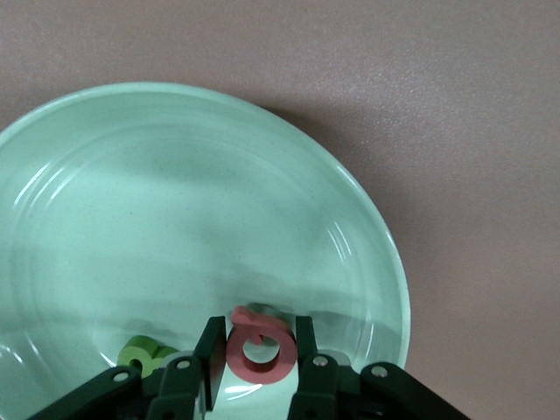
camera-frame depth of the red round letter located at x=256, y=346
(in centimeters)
roughly 15.8 centimeters
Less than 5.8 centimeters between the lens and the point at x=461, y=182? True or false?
false
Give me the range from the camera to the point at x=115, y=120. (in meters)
roughly 0.132 meters
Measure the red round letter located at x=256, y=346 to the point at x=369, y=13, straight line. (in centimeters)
roughly 14.9 centimeters
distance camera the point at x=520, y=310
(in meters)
roughly 0.153 meters
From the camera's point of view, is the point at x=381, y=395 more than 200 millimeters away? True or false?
false
